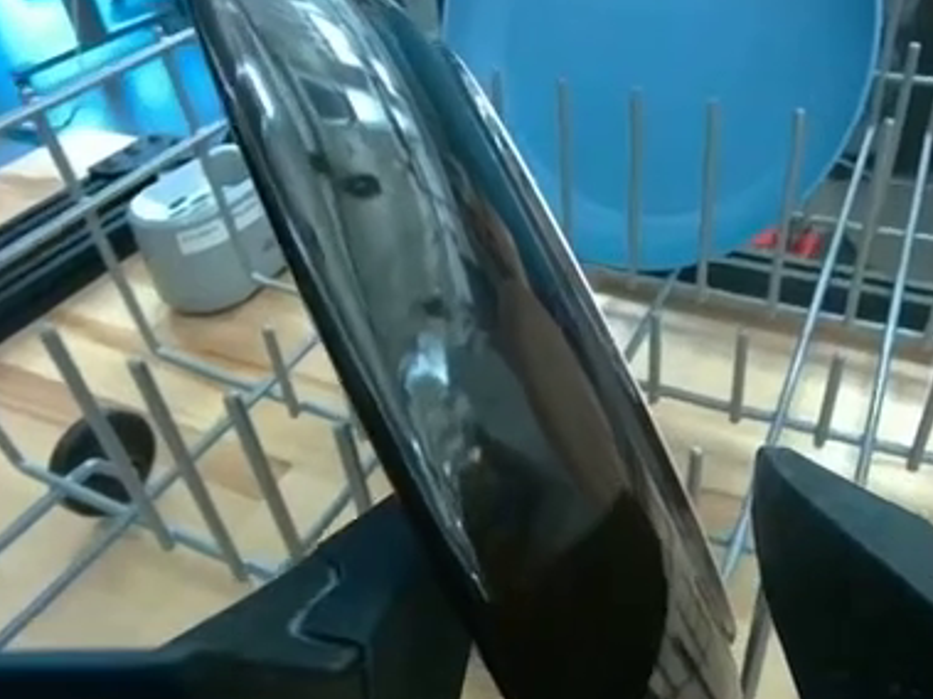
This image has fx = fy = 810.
Could you tell me how far to the left or right the dark plate at (x=451, y=377) is from the fingers in centimetres? -> Left by 2.2 centimetres
Which way in the onboard image, up or down, gets the tool pointing at the dark plate at (x=451, y=377)? -> Up
Can you tell how far the dark plate at (x=451, y=377) is from the camera in centimetres? -> 7.7 centimetres
